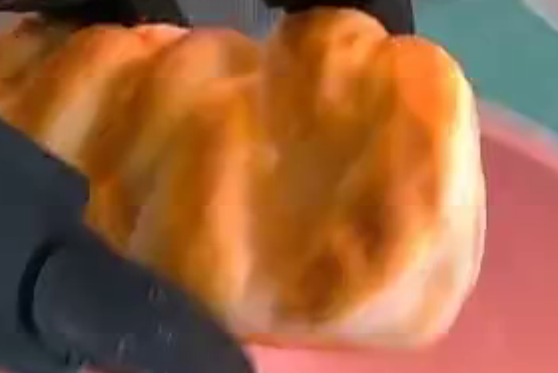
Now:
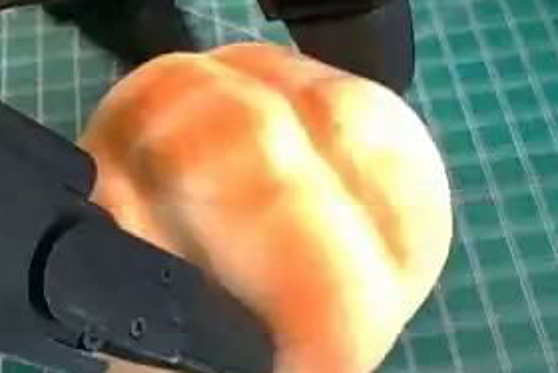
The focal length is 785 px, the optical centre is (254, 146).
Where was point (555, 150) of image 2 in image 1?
out of view
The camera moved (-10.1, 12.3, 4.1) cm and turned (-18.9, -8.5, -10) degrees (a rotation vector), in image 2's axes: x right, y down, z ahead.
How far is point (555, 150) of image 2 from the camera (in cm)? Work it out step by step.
Same point in image 1: out of view, so can't triangulate
Depth by eye ≈ 18.6 cm
